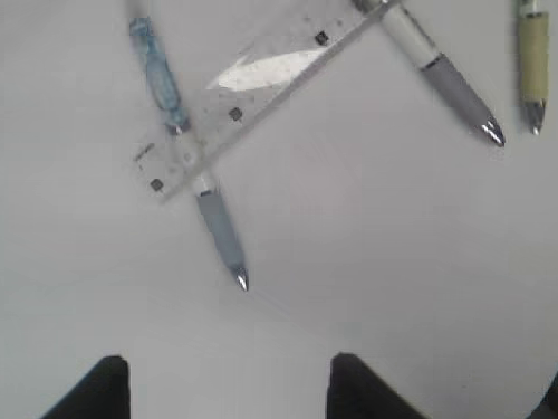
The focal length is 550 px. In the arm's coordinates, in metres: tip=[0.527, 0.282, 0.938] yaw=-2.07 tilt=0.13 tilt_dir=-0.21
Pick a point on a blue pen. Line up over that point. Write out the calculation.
Blue pen: at (221, 222)
Where the gripper would land: (238, 237)
Gap right in the picture ≈ -0.009 m
Gap up in the picture ≈ 0.008 m
Picture right, in the arm's axes = (cos(yaw), sin(yaw)) = (cos(-2.07), sin(-2.07)) = (-0.479, -0.878)
Picture up, in the arm's axes = (-sin(yaw), cos(yaw)) = (0.878, -0.479)
Move = gap right × picture right + gap up × picture up = -0.009 × (-0.479, -0.878) + 0.008 × (0.878, -0.479) = (0.011, 0.004) m
Goal = tip + move = (0.527, 0.282) + (0.011, 0.004) = (0.538, 0.286) m
Distance to move = √(0.011² + 0.004²) = 0.012 m
Lined up before moving (within 0.02 m)? 0.012 < 0.02, so yes
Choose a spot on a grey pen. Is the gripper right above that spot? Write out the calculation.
Grey pen: at (442, 76)
Where the gripper would land: (238, 237)
Gap right in the picture ≈ 0.093 m
Gap up in the picture ≈ 0.077 m
Picture right, in the arm's axes = (cos(yaw), sin(yaw)) = (cos(-2.07), sin(-2.07)) = (-0.479, -0.878)
Picture up, in the arm's axes = (-sin(yaw), cos(yaw)) = (0.878, -0.479)
Move = gap right × picture right + gap up × picture up = 0.093 × (-0.479, -0.878) + 0.077 × (0.878, -0.479) = (0.023, -0.119) m
Goal = tip + move = (0.527, 0.282) + (0.023, -0.119) = (0.550, 0.163) m
Distance to move = √(0.023² + (-0.119)²) = 0.121 m
Lined up (within 0.02 m)? 0.121 ≥ 0.02, so no
